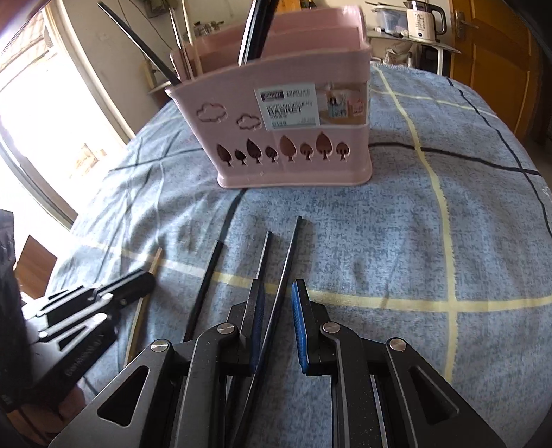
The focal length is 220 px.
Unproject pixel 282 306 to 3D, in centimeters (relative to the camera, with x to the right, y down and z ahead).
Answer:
(0.4, 5.0, 12.6)

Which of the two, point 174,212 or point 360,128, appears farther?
point 174,212

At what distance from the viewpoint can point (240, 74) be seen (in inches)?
4.34

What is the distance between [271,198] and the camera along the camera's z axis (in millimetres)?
178

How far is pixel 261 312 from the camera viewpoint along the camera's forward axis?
0.313ft

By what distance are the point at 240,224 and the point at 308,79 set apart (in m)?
0.117

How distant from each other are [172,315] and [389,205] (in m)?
0.183

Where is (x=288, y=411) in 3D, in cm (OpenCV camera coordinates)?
(0.7, 10.6, 8.8)

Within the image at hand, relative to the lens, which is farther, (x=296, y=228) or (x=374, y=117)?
(x=374, y=117)

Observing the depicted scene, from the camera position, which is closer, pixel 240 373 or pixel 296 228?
pixel 240 373

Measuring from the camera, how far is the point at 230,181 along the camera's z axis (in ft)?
0.654

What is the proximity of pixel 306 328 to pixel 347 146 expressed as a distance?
127 millimetres

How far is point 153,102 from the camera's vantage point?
1.157 meters

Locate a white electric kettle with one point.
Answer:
(424, 19)

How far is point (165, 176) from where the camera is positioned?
247 millimetres

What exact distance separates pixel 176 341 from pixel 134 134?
4.803ft

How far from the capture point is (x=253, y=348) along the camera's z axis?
0.236 feet

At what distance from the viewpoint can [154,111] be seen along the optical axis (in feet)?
3.909

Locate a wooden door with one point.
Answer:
[488, 49]
